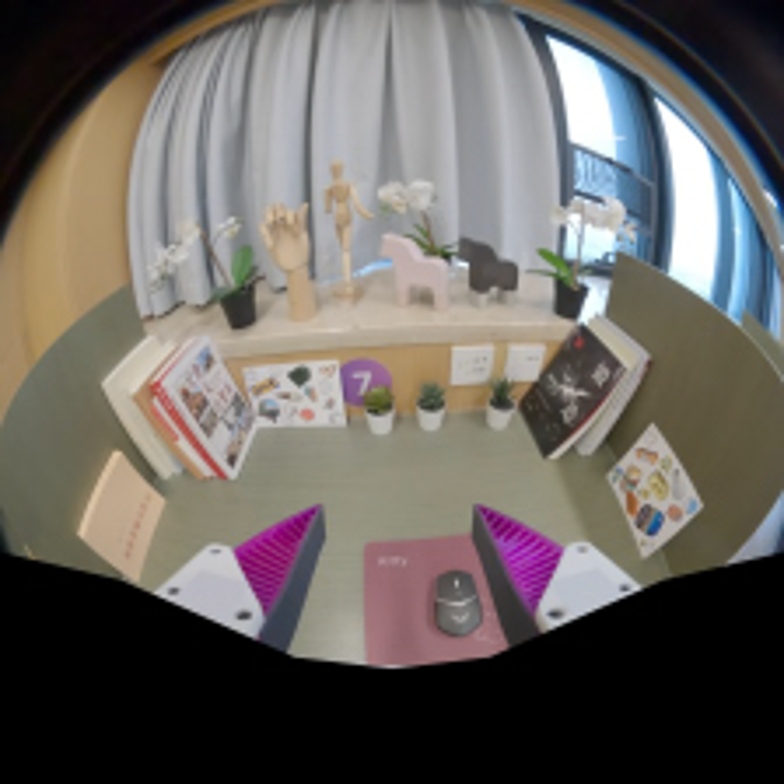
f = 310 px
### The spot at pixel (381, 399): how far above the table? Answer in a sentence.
Relative to the table, the height of the spot at pixel (381, 399) is 7.8 cm.

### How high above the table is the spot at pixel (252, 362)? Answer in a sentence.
Relative to the table, the height of the spot at pixel (252, 362) is 15.8 cm.

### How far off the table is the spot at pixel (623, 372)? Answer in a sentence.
Measured up from the table, the spot at pixel (623, 372) is at 21.3 cm.

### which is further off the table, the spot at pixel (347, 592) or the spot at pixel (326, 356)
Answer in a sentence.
Of the spot at pixel (347, 592) and the spot at pixel (326, 356), the spot at pixel (326, 356) is higher.

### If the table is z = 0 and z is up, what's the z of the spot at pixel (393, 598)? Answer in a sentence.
The spot at pixel (393, 598) is 0.0 cm above the table.

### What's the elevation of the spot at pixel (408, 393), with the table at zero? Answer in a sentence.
The spot at pixel (408, 393) is 6.0 cm above the table.

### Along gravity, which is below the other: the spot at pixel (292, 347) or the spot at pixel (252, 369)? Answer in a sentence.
The one that's lower is the spot at pixel (252, 369).

